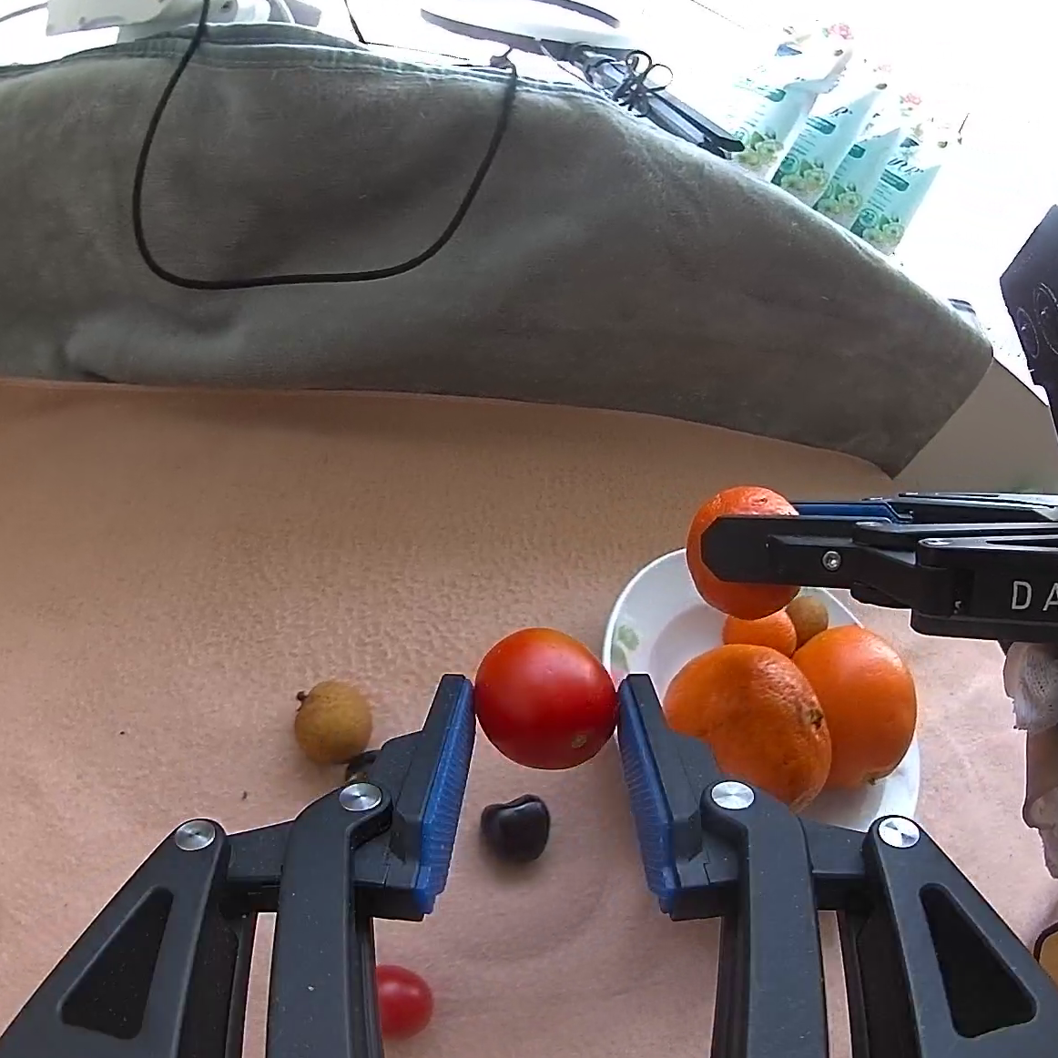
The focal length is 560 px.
**Question:** Determine the physical width of the red tomato @ (544,696).
(1) 1.2 inches (2) 2.0 inches (3) 3.2 inches (4) 0.8 inches
**Answer:** (1)

**Question:** Given the peach cloth and the grey blanket roll, return the one closer to the camera.
(1) the grey blanket roll (2) the peach cloth
**Answer:** (2)

**Question:** Find the depth of the red tomato @ (544,696).
(1) 3.0 inches (2) 6.2 inches (3) 2.0 inches (4) 4.3 inches
**Answer:** (4)

